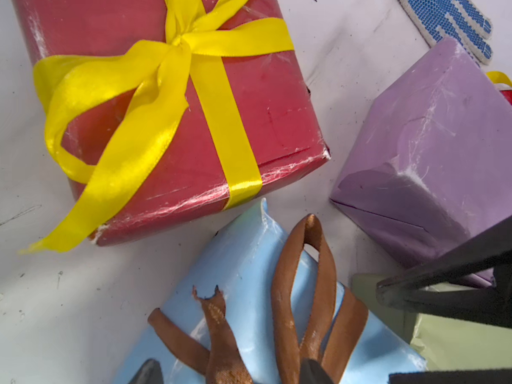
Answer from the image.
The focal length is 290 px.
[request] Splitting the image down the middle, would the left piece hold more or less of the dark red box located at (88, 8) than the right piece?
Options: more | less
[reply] more
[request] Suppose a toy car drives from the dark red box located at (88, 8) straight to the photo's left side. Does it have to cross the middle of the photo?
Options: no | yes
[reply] no
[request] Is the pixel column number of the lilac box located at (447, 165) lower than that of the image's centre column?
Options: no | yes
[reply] no
